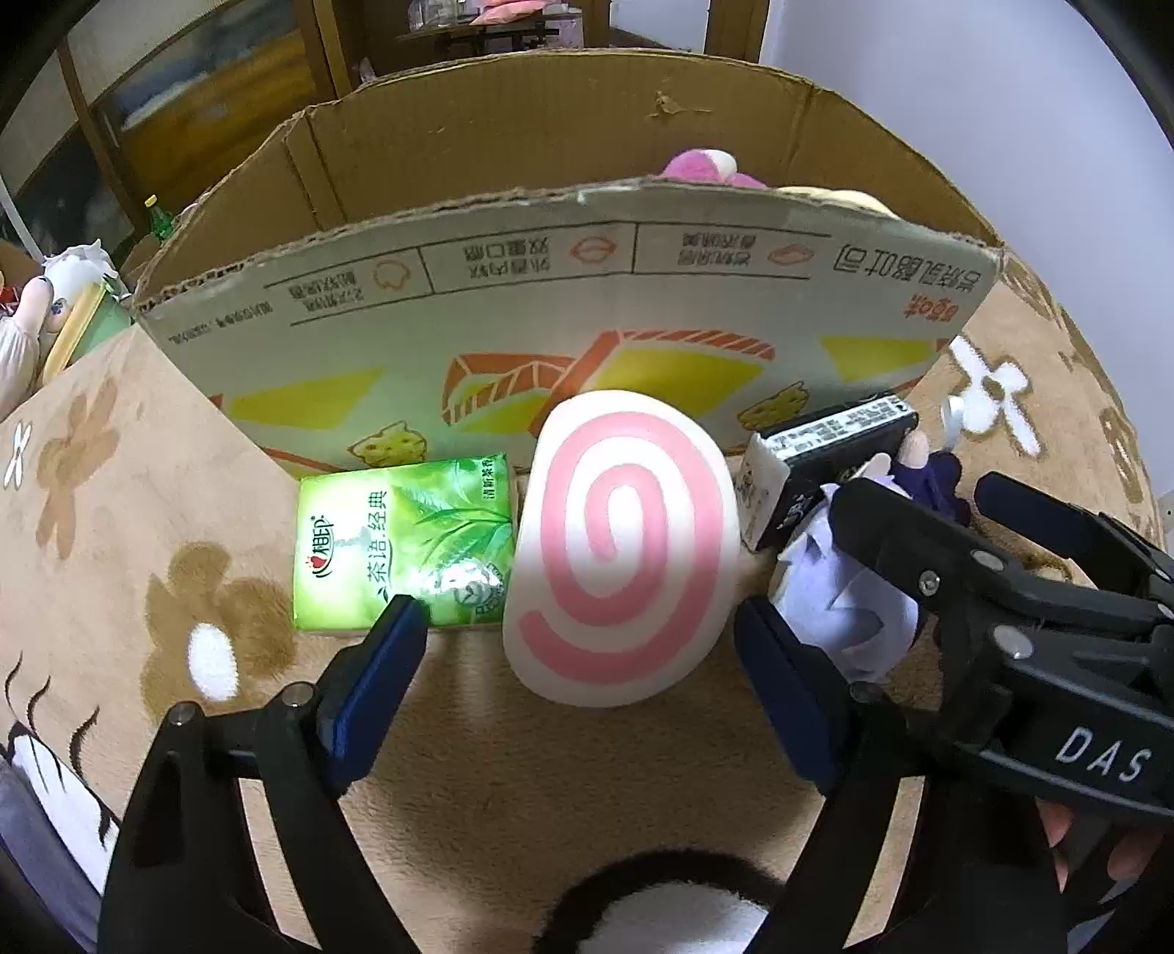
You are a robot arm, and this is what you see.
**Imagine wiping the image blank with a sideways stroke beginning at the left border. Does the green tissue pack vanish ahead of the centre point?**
yes

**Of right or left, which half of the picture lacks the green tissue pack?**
right

